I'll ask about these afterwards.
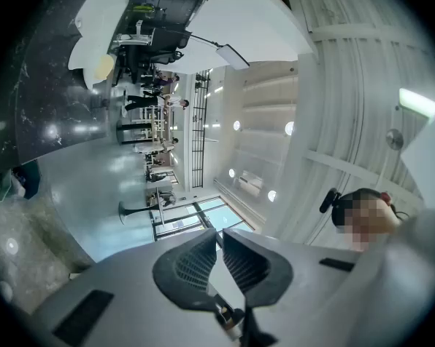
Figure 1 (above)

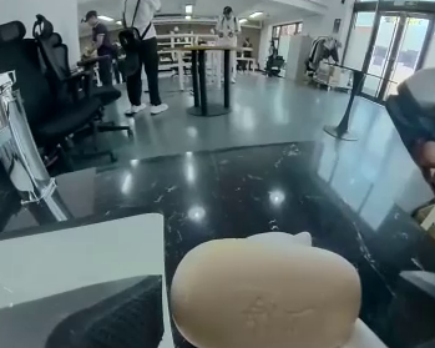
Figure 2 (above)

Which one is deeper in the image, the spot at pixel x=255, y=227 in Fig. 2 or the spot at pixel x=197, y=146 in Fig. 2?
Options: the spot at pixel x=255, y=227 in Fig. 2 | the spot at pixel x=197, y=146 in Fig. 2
the spot at pixel x=197, y=146 in Fig. 2
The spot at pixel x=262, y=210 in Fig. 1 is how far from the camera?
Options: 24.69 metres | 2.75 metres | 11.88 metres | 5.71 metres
5.71 metres
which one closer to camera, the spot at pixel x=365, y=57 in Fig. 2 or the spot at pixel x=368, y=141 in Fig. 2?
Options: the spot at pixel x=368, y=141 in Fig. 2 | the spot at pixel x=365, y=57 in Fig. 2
the spot at pixel x=368, y=141 in Fig. 2
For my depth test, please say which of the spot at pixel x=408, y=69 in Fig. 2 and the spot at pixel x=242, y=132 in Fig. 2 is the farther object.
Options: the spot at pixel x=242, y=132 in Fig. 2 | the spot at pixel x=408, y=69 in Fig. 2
the spot at pixel x=408, y=69 in Fig. 2
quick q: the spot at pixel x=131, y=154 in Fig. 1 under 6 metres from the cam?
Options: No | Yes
Yes
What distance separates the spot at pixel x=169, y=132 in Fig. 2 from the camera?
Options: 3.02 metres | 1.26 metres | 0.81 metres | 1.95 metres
1.95 metres
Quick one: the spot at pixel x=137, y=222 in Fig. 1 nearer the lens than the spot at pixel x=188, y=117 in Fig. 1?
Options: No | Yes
Yes
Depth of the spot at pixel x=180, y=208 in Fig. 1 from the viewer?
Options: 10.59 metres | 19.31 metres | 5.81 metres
5.81 metres
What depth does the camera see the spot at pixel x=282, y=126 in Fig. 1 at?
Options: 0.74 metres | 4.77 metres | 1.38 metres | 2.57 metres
4.77 metres
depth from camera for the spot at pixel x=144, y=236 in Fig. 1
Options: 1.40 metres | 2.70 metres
2.70 metres
